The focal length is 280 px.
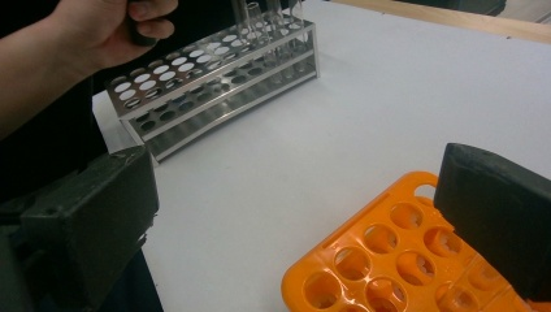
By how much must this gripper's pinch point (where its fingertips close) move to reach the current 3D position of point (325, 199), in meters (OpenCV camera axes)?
(0.035, 0.029, 0.132)

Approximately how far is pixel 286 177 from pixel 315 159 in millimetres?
35

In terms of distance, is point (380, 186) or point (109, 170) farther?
point (380, 186)

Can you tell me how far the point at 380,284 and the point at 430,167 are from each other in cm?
14.2

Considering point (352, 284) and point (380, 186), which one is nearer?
point (352, 284)

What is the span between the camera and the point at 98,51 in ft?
0.941

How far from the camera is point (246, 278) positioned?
0.684ft

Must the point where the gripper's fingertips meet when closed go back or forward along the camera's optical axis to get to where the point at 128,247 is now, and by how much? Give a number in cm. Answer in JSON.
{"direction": "back", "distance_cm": 4.3}

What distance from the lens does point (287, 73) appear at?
364 millimetres

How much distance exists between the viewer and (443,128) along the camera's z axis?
10.87 inches

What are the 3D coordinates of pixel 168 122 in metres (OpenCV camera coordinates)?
(-0.114, -0.037, 0.304)

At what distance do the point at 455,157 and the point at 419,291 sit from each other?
3.62 inches

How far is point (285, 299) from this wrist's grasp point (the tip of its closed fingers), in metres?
0.077

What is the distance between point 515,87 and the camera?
29.7 cm

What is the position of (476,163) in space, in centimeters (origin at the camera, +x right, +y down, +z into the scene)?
(5.3, 0.2, 7.3)

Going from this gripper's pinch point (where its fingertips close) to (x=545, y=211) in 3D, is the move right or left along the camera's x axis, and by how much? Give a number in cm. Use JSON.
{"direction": "right", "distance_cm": 4.8}

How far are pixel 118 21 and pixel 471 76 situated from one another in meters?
0.385

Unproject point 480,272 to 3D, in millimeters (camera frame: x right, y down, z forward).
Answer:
(102, 58, 139)

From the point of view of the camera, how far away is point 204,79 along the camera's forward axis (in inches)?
11.84

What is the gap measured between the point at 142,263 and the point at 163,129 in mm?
135

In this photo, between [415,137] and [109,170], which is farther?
[415,137]

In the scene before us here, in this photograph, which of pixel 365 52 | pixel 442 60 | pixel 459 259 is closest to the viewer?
pixel 459 259

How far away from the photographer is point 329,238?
166mm

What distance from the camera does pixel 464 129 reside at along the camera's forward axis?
0.269m

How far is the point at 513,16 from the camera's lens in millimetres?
1726

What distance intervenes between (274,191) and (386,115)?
0.495 ft

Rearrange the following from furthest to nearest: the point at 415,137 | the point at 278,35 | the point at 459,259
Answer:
the point at 278,35, the point at 415,137, the point at 459,259
